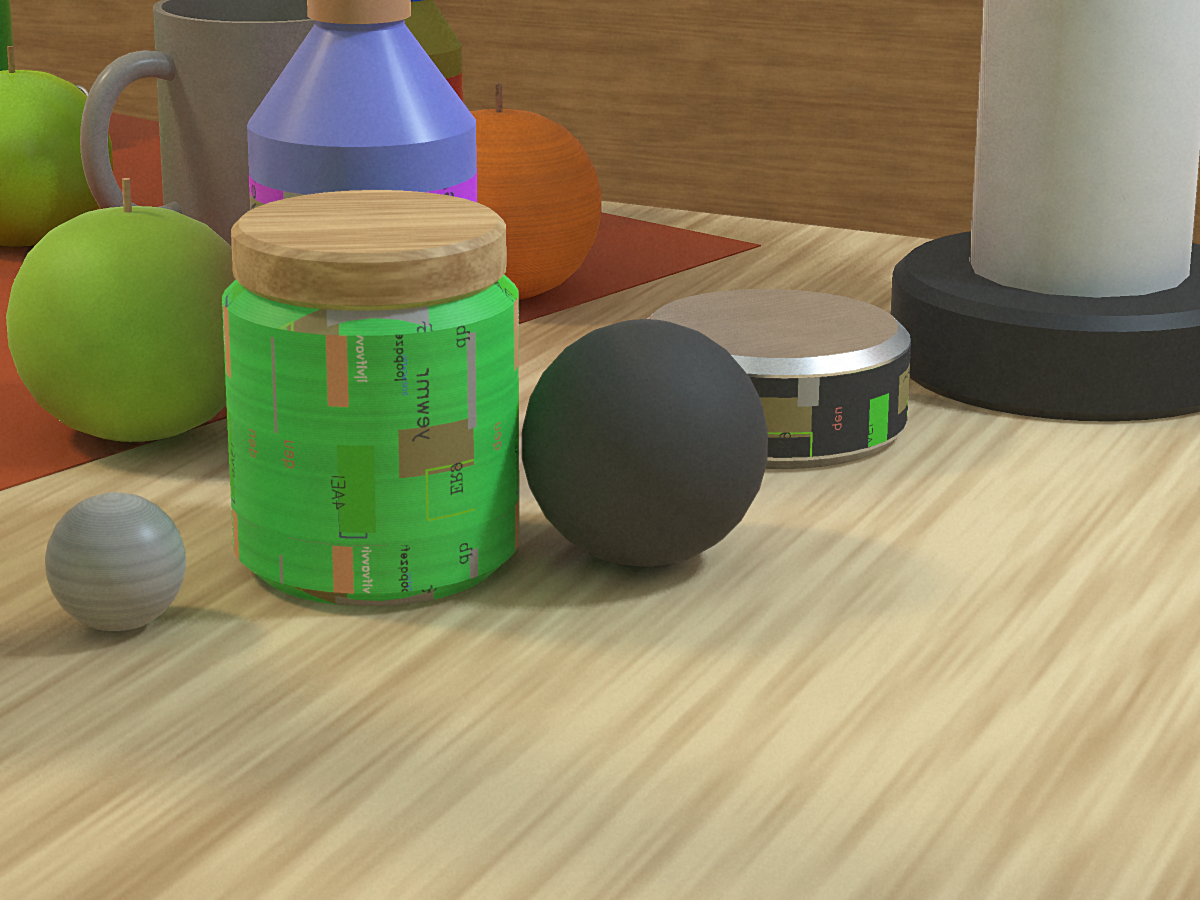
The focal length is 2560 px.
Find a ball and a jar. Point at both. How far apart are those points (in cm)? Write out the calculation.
Ball: at (115, 561), depth: about 63.4 cm
Jar: at (372, 396), depth: about 64.5 cm
Offset across the image: about 7.5 cm
Depth offset = 64.5 - 63.4 = 1.1 cm
Distance = sqrt(offset across the image^2 + depth offset^2) = sqrt(7.5^2 + 1.1^2) = 7.6 cm
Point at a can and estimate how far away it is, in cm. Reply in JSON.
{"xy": [811, 368], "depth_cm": 76.1}
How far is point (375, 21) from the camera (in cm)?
73.3
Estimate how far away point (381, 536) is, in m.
0.658
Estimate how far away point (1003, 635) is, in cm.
65.4
